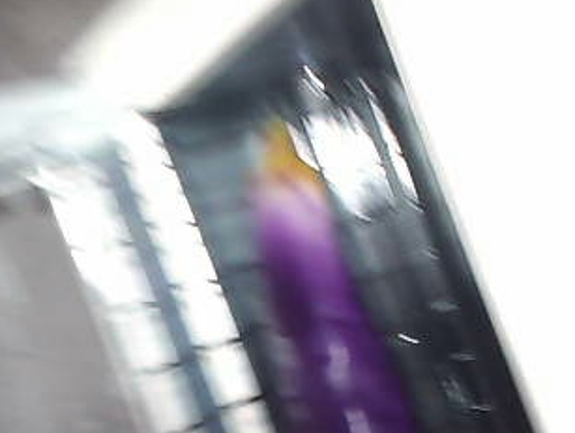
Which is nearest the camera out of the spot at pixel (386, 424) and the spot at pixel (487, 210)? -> spot at pixel (487, 210)
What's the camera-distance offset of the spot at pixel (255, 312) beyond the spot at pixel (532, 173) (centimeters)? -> 11.1
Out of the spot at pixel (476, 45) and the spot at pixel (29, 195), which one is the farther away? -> spot at pixel (29, 195)
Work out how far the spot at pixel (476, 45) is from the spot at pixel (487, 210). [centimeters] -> 4.3
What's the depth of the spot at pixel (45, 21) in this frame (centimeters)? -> 37.8
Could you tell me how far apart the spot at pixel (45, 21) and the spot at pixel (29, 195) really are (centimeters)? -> 8.1
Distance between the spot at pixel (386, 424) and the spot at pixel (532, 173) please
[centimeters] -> 12.5
